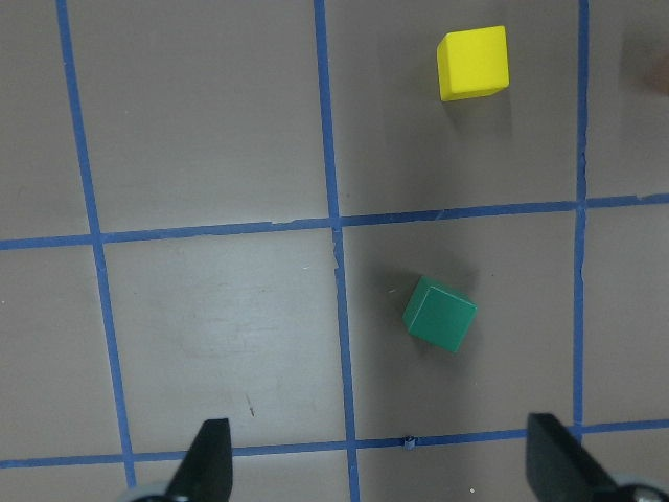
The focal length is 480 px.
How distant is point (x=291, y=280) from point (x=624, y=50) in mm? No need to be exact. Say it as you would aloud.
three hundred eighty-four millimetres
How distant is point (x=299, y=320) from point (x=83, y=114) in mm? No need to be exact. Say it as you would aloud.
two hundred eighty-nine millimetres
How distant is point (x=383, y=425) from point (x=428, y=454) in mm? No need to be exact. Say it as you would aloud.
fifty-nine millimetres
